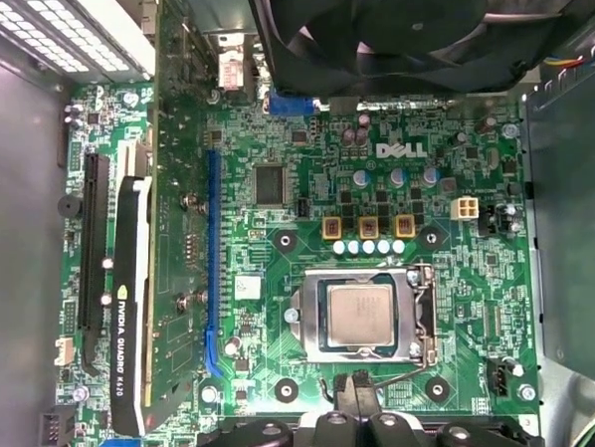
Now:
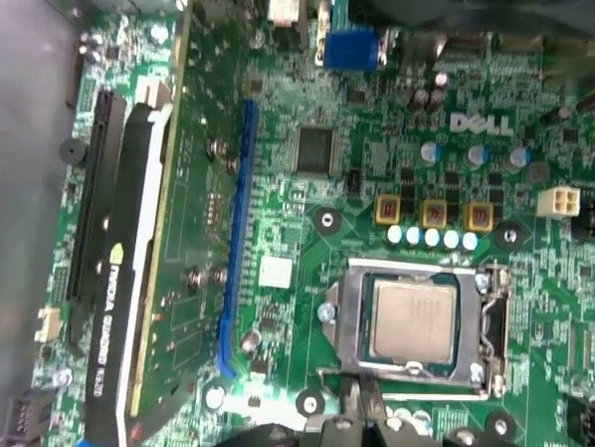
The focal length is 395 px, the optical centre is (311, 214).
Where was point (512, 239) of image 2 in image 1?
[433, 240]
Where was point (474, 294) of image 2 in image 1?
[406, 288]
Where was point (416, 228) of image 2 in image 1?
[355, 241]
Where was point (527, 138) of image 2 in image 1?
[439, 157]
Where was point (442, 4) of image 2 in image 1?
[345, 78]
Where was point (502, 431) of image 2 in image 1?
[439, 393]
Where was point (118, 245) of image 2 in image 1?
[123, 286]
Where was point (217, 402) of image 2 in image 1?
[211, 398]
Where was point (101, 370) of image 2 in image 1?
[120, 377]
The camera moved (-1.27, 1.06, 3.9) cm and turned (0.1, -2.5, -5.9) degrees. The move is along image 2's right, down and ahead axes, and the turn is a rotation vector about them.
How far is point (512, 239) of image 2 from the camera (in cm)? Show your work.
In image 1: (433, 240)
Lens distortion: small
Without the rotation = (433, 240) rotated by (-0.1, 2.5, 5.9) degrees = (449, 255)
Parallax in x = 449 - 512 = -63 px
Pixels from centre = 449 - 311 = 138 px
Depth = (focal length * move right - pixels from centre * move ahead) / parallax = (395 * (-1.27) - 138 * 3.9) / (-63) = (-501.65 - 538.2) / (-63) = -1039.85 / (-63) = 16.5 cm
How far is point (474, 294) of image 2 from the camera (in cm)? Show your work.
In image 1: (406, 288)
Lens distortion: small
Without the rotation = (406, 288) rotated by (-0.1, 2.5, 5.9) degrees = (416, 300)
Parallax in x = 416 - 474 = -58 px
Pixels from centre = 416 - 311 = 105 px
Depth = (focal length * move right - pixels from centre * move ahead) / parallax = (395 * (-1.27) - 105 * 3.9) / (-58) = (-501.65 - 409.5) / (-58) = -911.15 / (-58) = 15.7 cm
